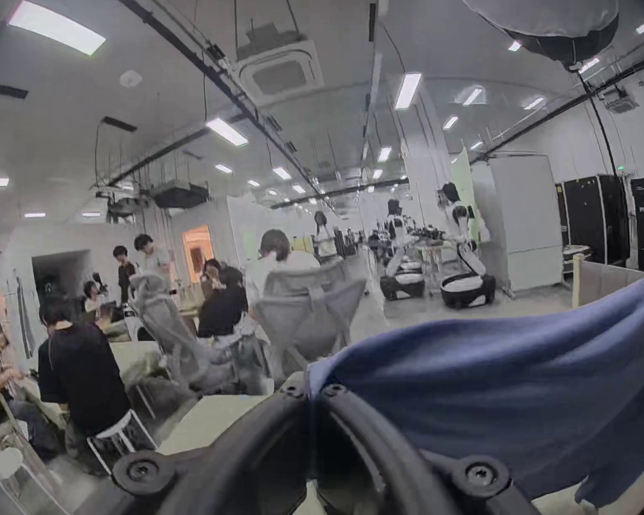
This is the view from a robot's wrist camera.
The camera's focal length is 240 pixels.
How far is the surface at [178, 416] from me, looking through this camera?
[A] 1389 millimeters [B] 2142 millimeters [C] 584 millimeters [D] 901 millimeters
[A]
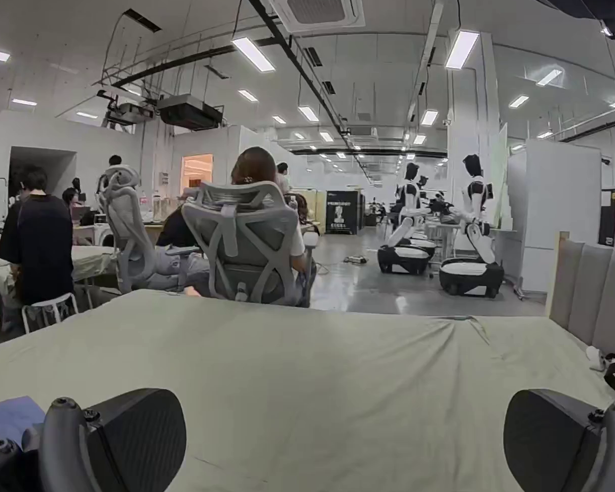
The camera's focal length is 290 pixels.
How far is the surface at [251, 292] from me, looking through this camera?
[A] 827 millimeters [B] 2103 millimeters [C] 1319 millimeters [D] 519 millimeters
[C]
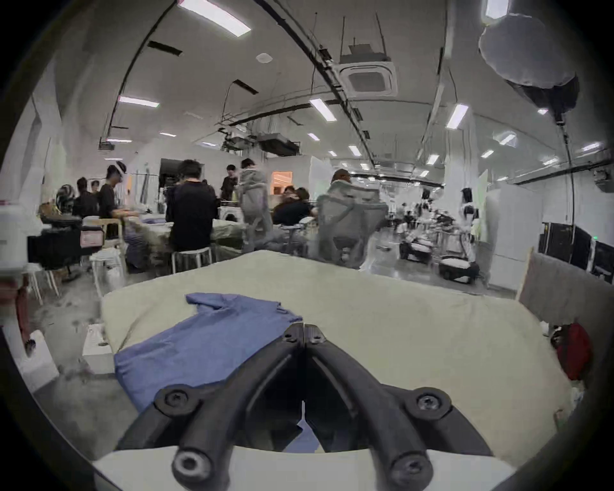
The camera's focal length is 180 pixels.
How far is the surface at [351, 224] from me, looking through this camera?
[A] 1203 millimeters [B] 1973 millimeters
[A]
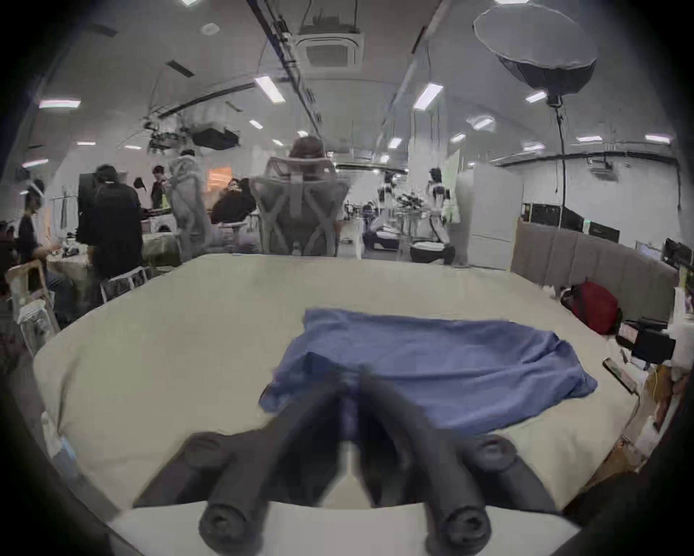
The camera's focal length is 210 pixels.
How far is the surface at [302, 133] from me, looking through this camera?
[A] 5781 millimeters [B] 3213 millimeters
[A]
